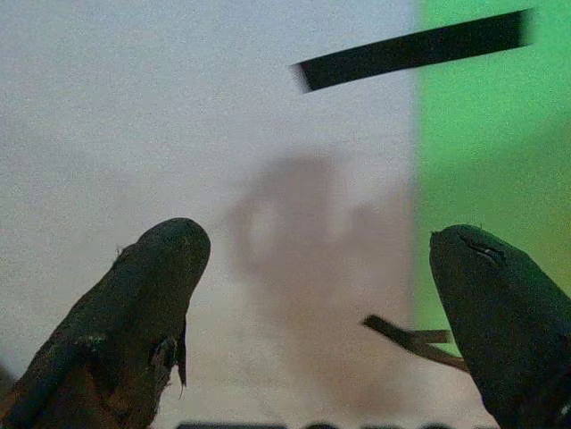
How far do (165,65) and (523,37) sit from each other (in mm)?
193

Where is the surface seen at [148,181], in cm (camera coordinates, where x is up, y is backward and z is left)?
(2.3, -25.0, 9.7)

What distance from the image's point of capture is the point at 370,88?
206 millimetres

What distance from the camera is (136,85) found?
0.717 feet

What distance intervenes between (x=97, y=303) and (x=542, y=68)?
228mm

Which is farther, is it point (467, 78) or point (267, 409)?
point (267, 409)

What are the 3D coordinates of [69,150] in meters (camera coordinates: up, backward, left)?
(0.043, -0.244, 0.149)

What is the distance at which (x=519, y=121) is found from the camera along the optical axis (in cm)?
20.5

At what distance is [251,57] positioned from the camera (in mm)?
204

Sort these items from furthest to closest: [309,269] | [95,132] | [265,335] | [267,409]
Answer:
[267,409]
[265,335]
[309,269]
[95,132]

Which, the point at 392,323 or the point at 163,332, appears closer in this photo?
the point at 163,332

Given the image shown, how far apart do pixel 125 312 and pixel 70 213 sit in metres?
0.249

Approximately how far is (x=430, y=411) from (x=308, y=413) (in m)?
0.119

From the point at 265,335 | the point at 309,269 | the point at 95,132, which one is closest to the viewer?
the point at 95,132

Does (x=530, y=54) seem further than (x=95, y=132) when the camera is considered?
No

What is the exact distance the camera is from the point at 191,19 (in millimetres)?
197

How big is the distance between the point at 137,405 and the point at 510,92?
0.223 metres

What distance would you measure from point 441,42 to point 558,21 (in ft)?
0.177

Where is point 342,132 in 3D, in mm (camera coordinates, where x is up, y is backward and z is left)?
(50, -221, -32)

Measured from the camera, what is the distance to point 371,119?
0.215 m

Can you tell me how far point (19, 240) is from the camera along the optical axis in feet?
0.942

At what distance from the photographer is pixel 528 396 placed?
62mm

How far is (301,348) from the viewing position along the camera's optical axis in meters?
0.321
